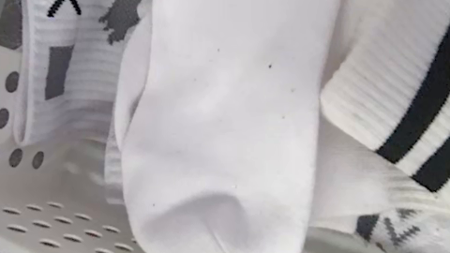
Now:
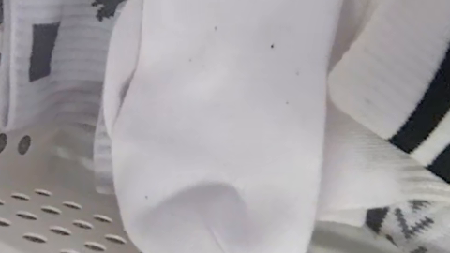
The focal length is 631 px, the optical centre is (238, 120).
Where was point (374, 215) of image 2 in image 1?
[364, 223]
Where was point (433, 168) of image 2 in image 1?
[417, 177]
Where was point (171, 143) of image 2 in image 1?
[177, 155]
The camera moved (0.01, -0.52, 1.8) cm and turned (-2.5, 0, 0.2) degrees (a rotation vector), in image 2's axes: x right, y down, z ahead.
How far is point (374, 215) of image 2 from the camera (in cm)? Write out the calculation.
In image 1: (364, 223)
Lens distortion: small, but non-square pixels can throw off triangulation
Depth ≈ 22.0 cm
